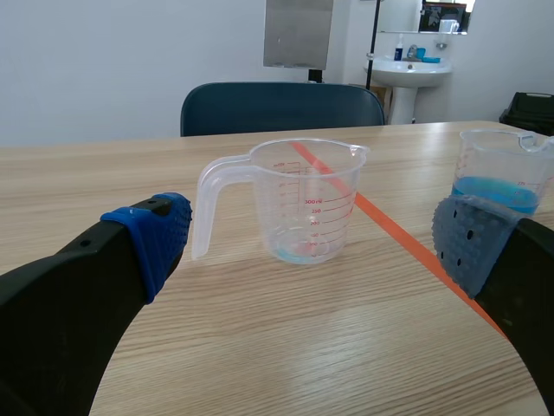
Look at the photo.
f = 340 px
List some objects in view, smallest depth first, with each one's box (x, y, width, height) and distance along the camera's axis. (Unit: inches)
1. clear plastic measuring cup: [192, 139, 177, 125], 9.4 in
2. clear plastic measuring cup: [452, 130, 102, 85], 11.9 in
3. dark blue chair: [181, 82, 203, 54], 27.1 in
4. white pedestal sink: [372, 56, 80, 69], 81.4 in
5. soap bottle: [394, 34, 9, 27], 83.7 in
6. blue cup: [416, 48, 10, 11], 83.8 in
7. metal faucet: [407, 44, 11, 14], 83.9 in

